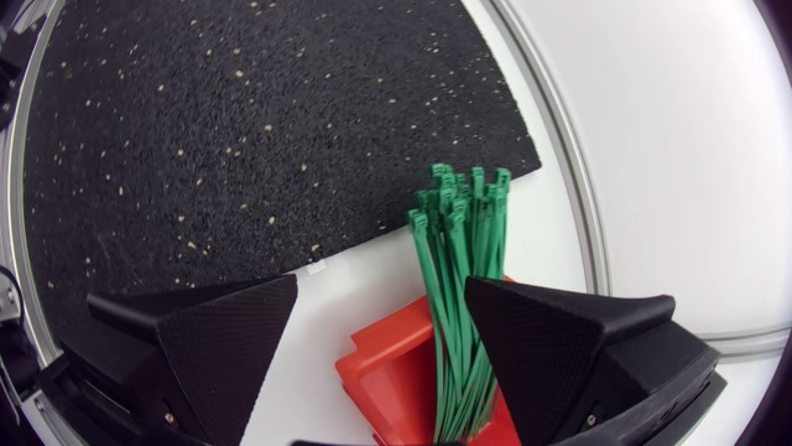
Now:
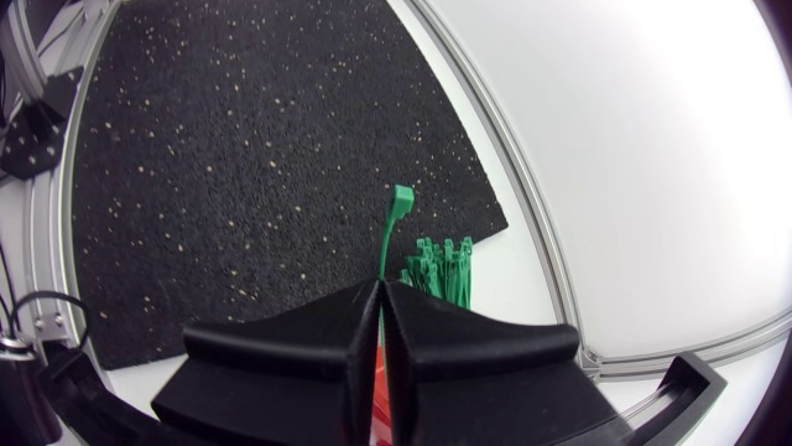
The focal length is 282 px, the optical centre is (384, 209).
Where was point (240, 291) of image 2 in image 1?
[189, 244]
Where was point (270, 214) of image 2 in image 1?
[230, 137]
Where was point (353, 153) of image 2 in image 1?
[348, 59]
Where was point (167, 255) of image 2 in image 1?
[107, 203]
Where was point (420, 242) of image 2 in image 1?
[437, 169]
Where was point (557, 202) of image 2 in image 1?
[594, 146]
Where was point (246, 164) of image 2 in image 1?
[206, 76]
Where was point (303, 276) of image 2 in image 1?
[272, 220]
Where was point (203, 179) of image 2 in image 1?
[152, 101]
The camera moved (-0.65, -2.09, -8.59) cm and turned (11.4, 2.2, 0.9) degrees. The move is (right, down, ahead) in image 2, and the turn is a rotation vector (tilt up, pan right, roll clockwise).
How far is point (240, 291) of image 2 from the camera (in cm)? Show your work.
Match in image 1: (189, 244)
Lens distortion: too large to triangulate
Depth by eye ≈ 23.7 cm
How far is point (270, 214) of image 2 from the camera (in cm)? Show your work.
Match in image 1: (230, 137)
Lens distortion: too large to triangulate
Depth by eye ≈ 27.5 cm
